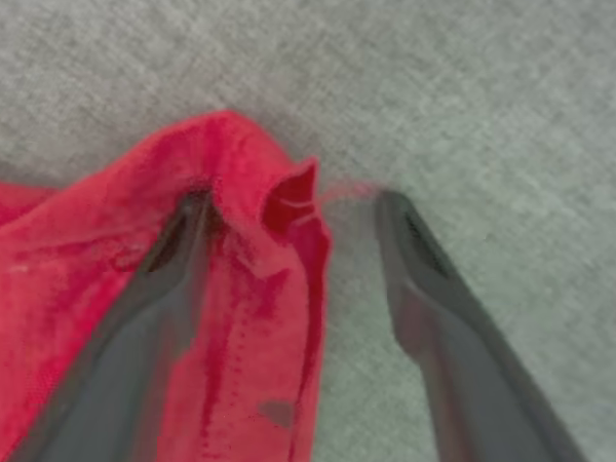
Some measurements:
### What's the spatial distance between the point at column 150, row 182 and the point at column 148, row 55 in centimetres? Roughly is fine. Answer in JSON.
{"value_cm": 2}

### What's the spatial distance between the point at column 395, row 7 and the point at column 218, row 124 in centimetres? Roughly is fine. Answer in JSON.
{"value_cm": 4}

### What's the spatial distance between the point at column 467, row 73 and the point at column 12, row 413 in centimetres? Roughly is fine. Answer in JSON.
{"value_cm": 11}

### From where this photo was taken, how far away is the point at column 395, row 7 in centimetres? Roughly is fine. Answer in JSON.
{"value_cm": 8}

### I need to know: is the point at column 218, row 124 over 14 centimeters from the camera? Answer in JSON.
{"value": false}

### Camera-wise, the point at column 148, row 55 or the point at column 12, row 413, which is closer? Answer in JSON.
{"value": "point at column 148, row 55"}

